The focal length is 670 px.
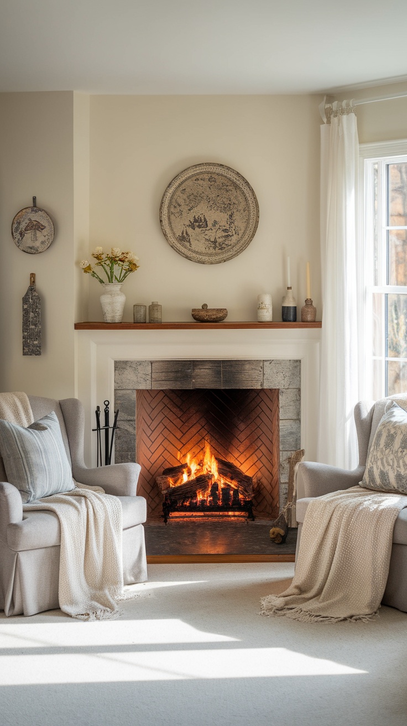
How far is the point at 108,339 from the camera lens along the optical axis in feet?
15.0

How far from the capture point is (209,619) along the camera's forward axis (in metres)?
3.04

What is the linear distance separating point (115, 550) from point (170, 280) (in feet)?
6.53

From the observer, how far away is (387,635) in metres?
2.84

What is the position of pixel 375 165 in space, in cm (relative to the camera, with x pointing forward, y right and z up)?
(447, 114, 131)

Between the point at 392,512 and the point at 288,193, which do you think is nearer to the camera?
the point at 392,512

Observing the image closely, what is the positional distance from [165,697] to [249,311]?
2.84 m

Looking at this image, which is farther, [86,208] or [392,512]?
[86,208]

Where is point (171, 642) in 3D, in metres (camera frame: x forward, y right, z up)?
(2.79, -0.13, -1.16)

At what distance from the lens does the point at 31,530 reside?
3070 mm

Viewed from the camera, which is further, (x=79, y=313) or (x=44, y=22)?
(x=79, y=313)

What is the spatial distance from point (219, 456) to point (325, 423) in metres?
0.92

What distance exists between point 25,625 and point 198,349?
216 centimetres

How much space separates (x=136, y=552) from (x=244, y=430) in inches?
62.6

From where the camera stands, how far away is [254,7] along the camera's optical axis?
325 centimetres

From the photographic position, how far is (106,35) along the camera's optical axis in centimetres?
357

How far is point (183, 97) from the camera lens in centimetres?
458

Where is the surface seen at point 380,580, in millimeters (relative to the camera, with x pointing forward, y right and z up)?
(3074, 808, -990)

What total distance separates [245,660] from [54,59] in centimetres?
332

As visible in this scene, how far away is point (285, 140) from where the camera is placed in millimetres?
4609

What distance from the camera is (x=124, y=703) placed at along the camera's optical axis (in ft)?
7.49
